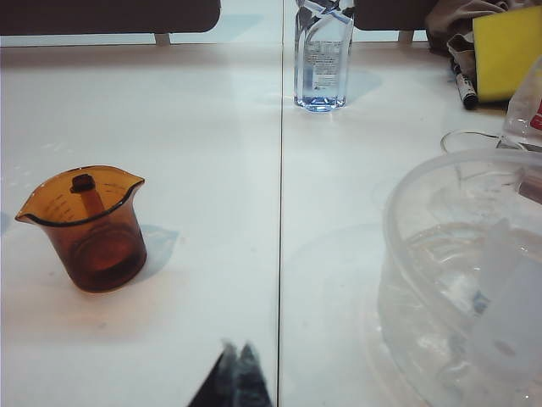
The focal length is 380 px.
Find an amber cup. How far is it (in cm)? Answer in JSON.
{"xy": [89, 230], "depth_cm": 21.5}
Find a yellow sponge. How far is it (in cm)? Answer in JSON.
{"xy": [507, 51], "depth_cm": 42.9}
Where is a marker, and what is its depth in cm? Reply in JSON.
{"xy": [465, 89], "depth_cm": 45.6}
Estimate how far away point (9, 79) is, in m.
0.54
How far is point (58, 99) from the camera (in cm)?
48.4
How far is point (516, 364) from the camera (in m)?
0.15
